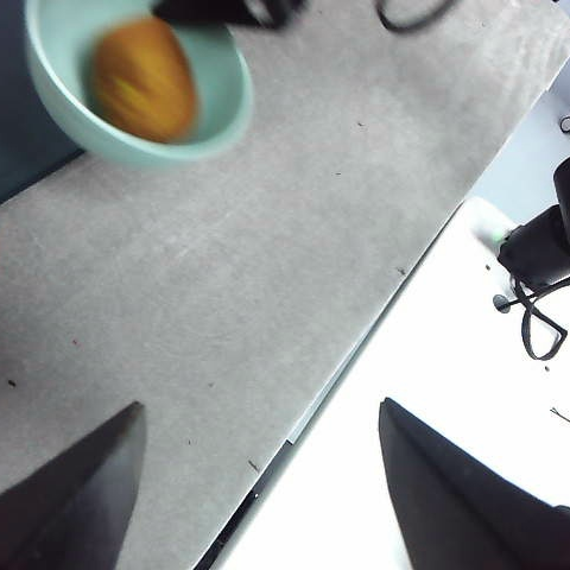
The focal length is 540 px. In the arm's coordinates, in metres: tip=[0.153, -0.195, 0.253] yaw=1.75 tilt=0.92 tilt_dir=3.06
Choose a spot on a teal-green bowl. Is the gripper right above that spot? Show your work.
Teal-green bowl: at (63, 29)
Spot straight below the gripper: (138, 526)
Offset right in the image: about -0.091 m
Offset up in the image: about 0.275 m
Image right, in the arm's axes = (cos(yaw), sin(yaw)) = (cos(1.75), sin(1.75)) = (-0.178, 0.984)
Image up, in the arm's axes = (-sin(yaw), cos(yaw)) = (-0.984, -0.178)
Move = offset right * image right + offset up * image up = -0.091 * (-0.178, 0.984) + 0.275 * (-0.984, -0.178) = (-0.254, -0.138) m
Target = tip + move = (0.153, -0.195) + (-0.254, -0.138) = (-0.101, -0.333) m
Distance to move = sqrt((-0.254)^2 + (-0.138)^2) = 0.289 m
Lined up (within 0.02 m)? 0.289 >= 0.02, so no
